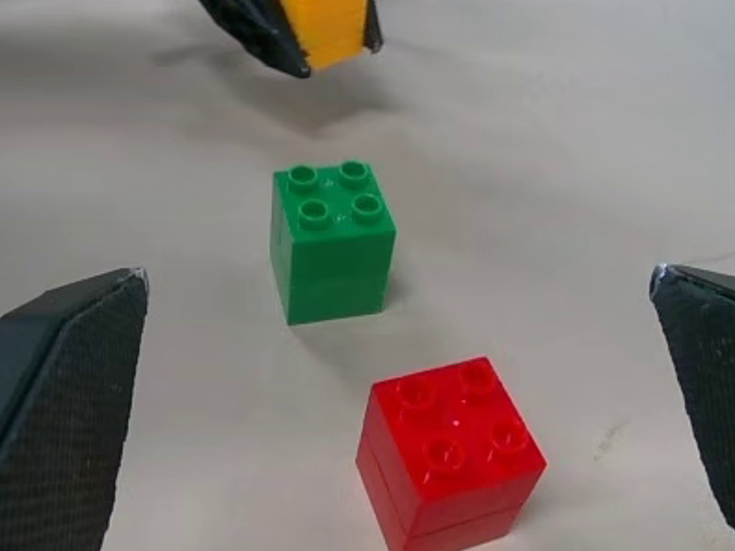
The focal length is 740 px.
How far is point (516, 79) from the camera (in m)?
0.328
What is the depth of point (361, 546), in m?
0.173
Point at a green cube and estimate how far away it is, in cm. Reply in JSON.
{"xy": [334, 229], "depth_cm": 20.4}
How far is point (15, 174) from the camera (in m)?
0.259
